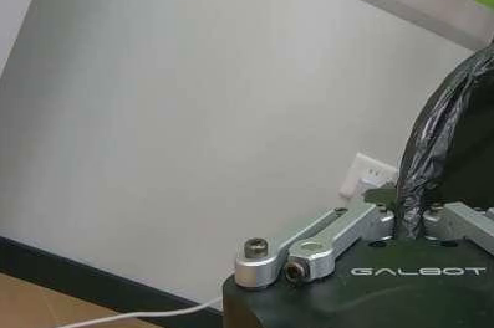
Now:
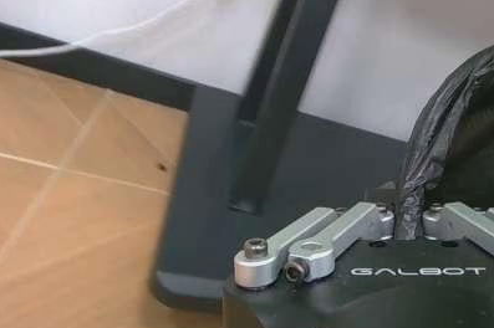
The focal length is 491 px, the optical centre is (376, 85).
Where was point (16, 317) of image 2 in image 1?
out of view
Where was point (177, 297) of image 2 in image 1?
out of view
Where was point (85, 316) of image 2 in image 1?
out of view
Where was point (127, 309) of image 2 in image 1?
out of view
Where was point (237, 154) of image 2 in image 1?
out of view
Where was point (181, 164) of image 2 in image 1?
out of view
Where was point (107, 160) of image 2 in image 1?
out of view
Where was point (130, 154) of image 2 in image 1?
out of view
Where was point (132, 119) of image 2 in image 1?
out of view
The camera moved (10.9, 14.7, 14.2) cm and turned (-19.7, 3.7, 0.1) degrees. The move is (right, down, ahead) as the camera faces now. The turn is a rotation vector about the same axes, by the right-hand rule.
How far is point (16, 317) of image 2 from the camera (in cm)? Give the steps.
In image 1: out of view, so can't triangulate
Depth ≈ 46.6 cm
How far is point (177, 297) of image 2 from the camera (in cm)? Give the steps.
In image 1: out of view, so can't triangulate
Depth ≈ 47.2 cm
